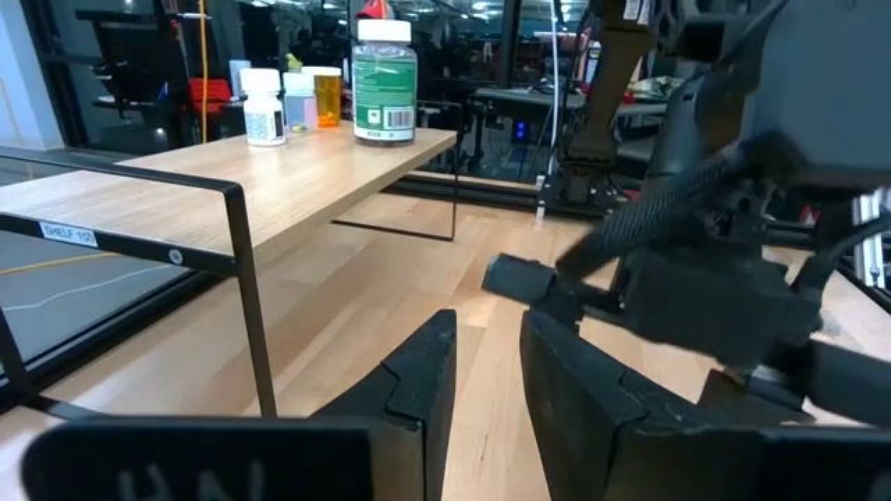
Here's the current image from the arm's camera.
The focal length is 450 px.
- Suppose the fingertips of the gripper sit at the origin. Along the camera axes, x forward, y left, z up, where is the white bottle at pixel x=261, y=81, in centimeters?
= (32.1, 19.1, 18.6)
